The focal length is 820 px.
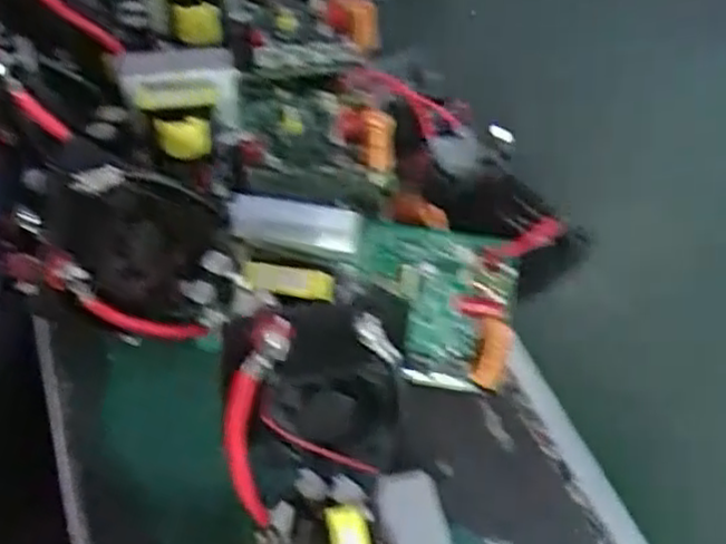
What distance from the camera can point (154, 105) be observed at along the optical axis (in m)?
0.530

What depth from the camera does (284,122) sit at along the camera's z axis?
0.576m

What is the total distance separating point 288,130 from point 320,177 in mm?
57

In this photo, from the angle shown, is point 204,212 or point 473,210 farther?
point 473,210

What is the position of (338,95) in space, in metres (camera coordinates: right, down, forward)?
(-0.018, -0.129, 0.598)

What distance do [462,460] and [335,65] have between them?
0.317 metres

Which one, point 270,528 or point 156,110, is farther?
point 156,110

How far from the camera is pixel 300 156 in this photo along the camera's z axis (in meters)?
0.560

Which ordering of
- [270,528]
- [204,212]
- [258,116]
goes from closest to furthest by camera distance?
[270,528] → [204,212] → [258,116]

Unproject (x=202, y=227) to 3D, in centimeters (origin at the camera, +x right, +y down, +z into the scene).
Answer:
(-9.6, -2.6, 49.1)

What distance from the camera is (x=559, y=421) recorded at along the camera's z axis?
20.19 inches

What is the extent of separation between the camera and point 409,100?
59.1 cm

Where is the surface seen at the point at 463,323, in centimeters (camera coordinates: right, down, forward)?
(6.3, 3.3, 51.7)

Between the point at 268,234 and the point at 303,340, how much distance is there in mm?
102

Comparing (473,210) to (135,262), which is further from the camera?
(473,210)

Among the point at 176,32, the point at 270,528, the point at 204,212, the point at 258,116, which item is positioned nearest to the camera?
the point at 270,528

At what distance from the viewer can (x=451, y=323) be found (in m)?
0.521

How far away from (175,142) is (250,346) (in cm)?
18.6

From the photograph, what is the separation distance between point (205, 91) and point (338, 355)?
0.214m

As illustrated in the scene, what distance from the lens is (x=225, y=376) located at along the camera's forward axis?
419 millimetres

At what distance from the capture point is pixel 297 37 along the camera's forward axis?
2.102 ft

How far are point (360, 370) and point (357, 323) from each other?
2.5cm

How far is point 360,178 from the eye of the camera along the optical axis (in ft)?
1.811
